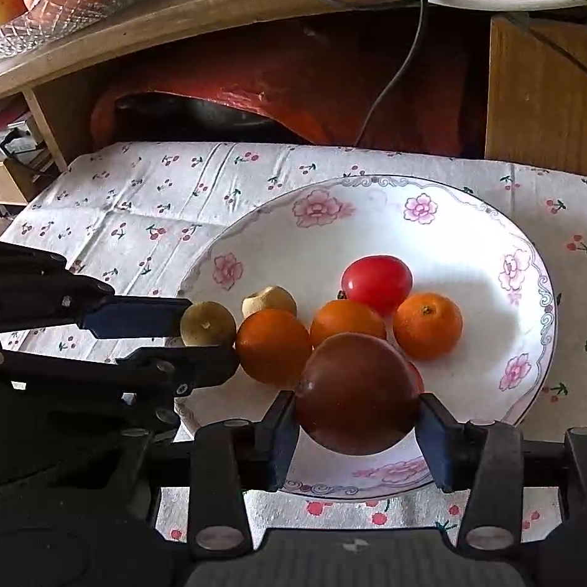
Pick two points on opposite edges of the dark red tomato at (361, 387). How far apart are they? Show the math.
Actual span ≈ 3.8 cm
Edges: (340, 453), (377, 338)
Span in pixels = √((377 − 340)² + (453 − 338)²) = 121 px
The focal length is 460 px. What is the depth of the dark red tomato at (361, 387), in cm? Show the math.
Distance = focal length × actual span / span in pixels = 460 × 3.8 / 121 = 14.4 cm
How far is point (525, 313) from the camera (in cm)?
19.9
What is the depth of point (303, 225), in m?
0.266
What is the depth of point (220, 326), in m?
0.192
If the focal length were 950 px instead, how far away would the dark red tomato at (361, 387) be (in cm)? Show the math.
Distance = focal length × actual span / span in pixels = 950 × 3.8 / 121 = 29.8 cm
